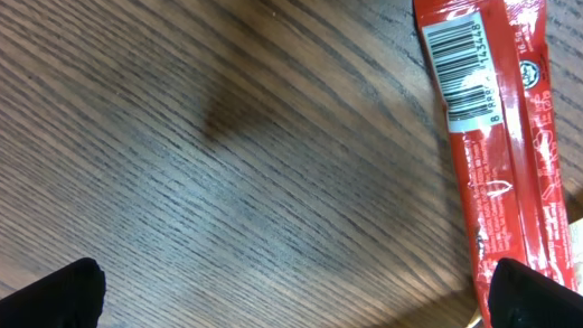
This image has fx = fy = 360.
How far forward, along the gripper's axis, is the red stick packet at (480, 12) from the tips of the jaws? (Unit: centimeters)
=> 3.7 centimetres
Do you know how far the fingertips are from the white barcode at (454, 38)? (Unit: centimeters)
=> 8.2 centimetres
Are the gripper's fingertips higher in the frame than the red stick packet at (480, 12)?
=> No
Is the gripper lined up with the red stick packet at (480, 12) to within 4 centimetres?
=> No
